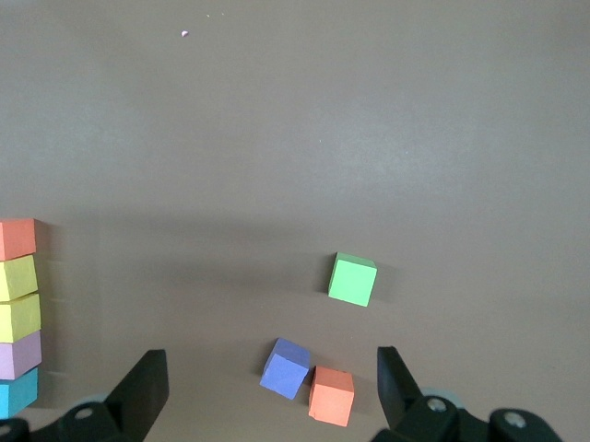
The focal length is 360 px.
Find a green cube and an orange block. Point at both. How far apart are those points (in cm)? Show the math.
Green cube: at (353, 275), depth ≈ 52.9 cm
Orange block: at (333, 387), depth ≈ 55.7 cm
Offset in the image plane ≈ 18.2 cm
Depth offset = 55.7 - 52.9 = 2.8 cm
Distance = sqrt(offset in the image plane^2 + depth offset^2) = sqrt(18.2^2 + 2.8^2) = 18.4 cm
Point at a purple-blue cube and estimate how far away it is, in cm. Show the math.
Pixel: (288, 364)
Edges: (275, 392), (297, 345)
Span in the image = sqrt((297 - 275)^2 + (392 - 345)^2) = 52 px
Physical span ≈ 7.9 cm
Distance from the camera = focal length * physical span / span in the image = 360 * 7.9 / 52 = 54.7 cm
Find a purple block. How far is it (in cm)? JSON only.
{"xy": [21, 354], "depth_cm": 58.5}
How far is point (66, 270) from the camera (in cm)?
60.8
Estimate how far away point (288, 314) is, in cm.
59.8
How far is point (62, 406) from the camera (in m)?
0.64
